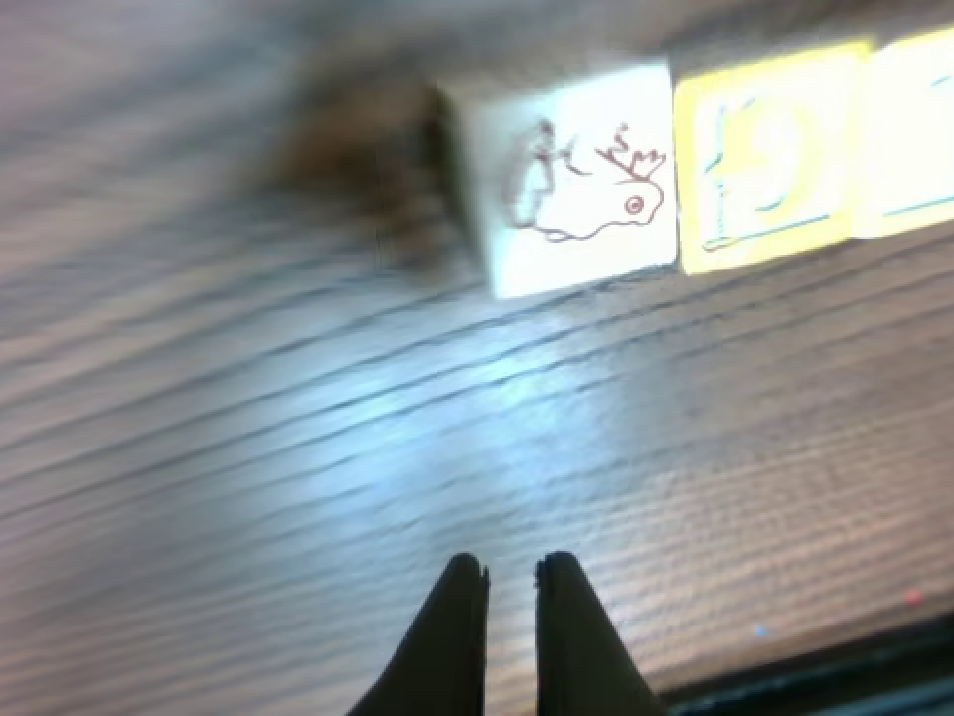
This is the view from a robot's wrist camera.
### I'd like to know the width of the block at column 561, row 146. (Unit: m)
0.032 metres.

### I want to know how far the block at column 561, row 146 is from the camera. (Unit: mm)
93 millimetres.

